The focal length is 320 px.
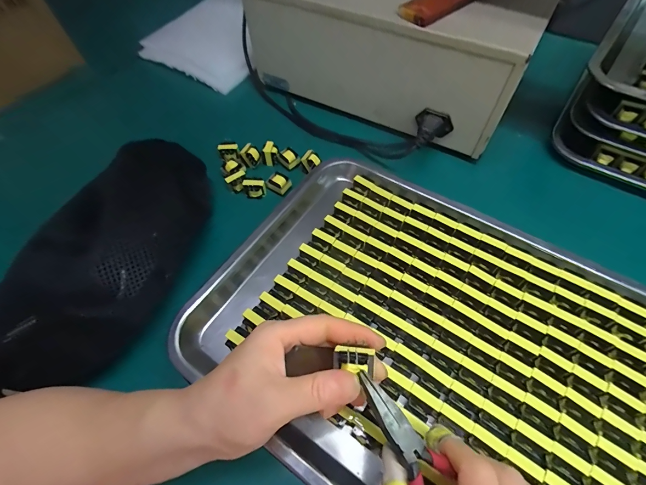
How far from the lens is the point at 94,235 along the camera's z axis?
29.6cm

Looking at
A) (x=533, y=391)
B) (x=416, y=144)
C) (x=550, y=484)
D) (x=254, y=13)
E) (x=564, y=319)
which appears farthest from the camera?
(x=254, y=13)

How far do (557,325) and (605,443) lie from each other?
8.7 cm

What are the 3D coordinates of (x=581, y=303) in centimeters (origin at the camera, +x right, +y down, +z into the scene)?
(22.7, 5.3, 28.6)

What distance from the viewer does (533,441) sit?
232mm

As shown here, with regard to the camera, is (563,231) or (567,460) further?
(563,231)

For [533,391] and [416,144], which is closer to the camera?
[533,391]

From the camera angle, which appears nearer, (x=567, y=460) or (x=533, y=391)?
(x=567, y=460)

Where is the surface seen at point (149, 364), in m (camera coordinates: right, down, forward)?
(-0.160, 0.112, 0.301)

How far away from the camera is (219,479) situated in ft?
0.843

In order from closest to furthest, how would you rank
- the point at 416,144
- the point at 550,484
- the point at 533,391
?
the point at 550,484 → the point at 533,391 → the point at 416,144

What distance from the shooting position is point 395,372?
0.844 ft

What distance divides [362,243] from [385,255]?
1.02 inches

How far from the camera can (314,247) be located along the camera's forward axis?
0.325 metres

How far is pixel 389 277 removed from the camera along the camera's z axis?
0.309 m

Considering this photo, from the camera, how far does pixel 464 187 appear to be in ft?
2.016

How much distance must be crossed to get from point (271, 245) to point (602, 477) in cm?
31.4

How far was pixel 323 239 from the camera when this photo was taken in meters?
0.330

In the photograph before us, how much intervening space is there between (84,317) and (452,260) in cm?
32.8

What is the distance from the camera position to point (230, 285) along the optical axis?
12.50 inches

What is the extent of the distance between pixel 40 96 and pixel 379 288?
1.938 feet

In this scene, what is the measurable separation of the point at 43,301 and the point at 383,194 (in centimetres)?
32.6

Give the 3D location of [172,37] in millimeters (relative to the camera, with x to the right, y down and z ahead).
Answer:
(-273, -371, 589)
